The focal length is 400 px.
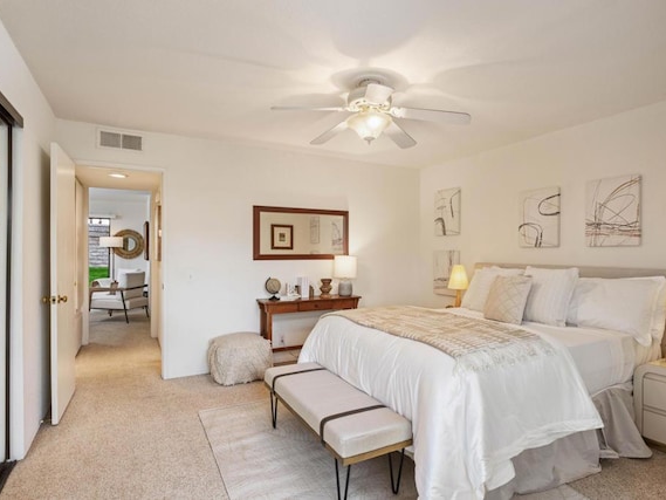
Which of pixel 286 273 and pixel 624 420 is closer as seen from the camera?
pixel 624 420

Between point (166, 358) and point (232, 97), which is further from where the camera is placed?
point (166, 358)

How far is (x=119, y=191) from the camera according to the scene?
27.3 feet

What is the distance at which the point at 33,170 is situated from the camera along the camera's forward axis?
9.14 feet

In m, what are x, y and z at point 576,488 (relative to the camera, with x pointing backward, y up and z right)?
(-2.21, -1.35, 1.38)

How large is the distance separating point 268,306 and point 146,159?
194cm

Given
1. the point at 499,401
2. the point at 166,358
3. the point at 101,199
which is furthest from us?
the point at 101,199

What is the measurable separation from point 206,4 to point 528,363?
257 cm

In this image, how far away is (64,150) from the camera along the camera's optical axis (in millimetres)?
3686

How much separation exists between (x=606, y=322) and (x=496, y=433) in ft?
5.34

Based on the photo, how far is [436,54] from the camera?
2.39 metres

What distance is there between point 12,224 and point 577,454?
12.2 ft

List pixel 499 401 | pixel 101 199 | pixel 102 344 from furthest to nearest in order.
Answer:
pixel 101 199, pixel 102 344, pixel 499 401

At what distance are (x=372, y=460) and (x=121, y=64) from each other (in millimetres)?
3027

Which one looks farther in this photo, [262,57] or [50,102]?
[50,102]

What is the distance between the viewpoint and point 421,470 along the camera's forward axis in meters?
1.92

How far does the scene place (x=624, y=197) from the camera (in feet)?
10.9

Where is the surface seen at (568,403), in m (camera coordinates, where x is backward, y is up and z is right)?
(-2.32, -0.91, 1.39)

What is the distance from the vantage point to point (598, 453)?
7.91 feet

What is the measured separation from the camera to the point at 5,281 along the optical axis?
7.92 ft

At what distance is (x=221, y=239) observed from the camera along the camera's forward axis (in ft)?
14.4

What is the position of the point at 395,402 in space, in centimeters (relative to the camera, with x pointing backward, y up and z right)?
(-226, -87, 36)

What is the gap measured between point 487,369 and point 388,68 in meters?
1.94
